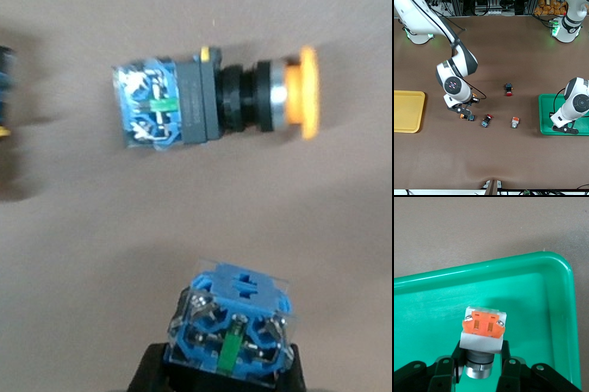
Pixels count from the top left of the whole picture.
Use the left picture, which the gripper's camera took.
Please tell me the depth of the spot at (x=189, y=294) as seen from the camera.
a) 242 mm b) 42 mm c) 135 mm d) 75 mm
c
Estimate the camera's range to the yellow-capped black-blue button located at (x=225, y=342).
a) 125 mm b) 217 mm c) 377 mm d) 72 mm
a
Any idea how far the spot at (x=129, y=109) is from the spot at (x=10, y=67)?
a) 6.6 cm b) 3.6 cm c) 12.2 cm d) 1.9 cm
a
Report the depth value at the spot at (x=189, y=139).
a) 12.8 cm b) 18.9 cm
b
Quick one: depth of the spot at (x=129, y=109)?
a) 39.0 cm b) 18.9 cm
b
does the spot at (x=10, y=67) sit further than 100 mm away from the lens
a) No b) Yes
b
